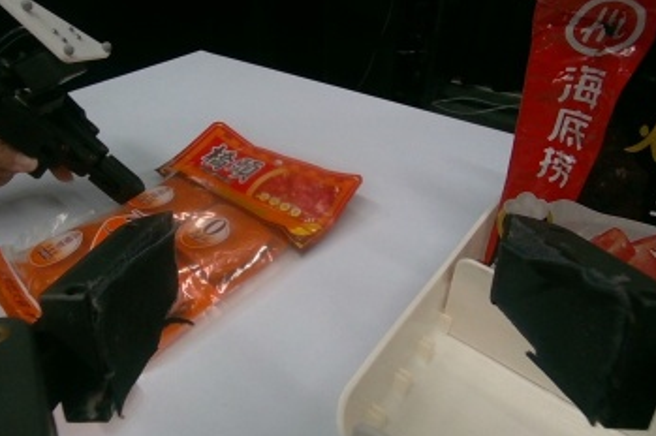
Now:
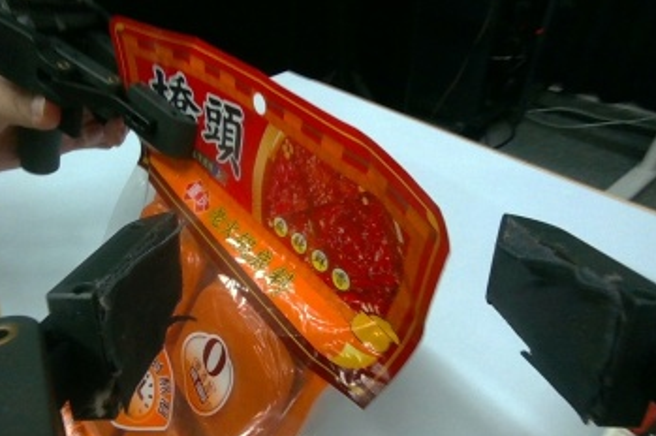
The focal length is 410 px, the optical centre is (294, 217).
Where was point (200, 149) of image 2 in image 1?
moved
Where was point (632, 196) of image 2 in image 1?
hidden
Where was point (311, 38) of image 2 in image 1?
[228, 37]
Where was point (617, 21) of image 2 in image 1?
[499, 20]
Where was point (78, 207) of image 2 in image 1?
out of view
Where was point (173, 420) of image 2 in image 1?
hidden
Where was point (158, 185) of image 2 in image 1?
moved
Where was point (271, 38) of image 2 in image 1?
[188, 36]
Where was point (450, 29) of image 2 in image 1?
[357, 24]
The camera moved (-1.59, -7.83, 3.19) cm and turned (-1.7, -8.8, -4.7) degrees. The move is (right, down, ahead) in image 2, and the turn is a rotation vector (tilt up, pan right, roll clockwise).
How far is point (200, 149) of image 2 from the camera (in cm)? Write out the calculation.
In image 1: it moved, so can't triangulate
Depth ≈ 19.9 cm
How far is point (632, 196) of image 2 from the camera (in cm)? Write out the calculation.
In image 1: hidden, so can't triangulate
Depth ≈ 132.8 cm
